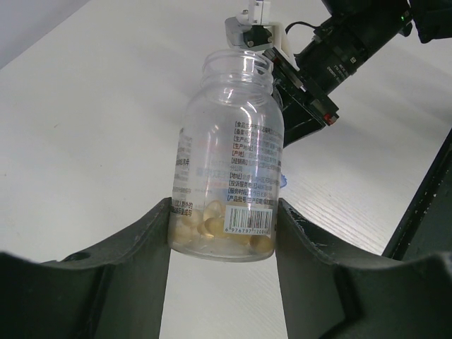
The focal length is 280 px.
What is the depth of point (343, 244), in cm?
8.5
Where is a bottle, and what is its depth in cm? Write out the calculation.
Location: (231, 135)
Edges: (219, 259), (238, 50)
Apparent size = √((238 − 219)² + (259 − 50)²) = 210 px
Physical size ≈ 9.3 cm
Depth = focal length × physical size / apparent size = 280 × 9.3 / 210 = 12.4 cm
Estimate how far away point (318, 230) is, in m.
0.10
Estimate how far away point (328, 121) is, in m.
0.32
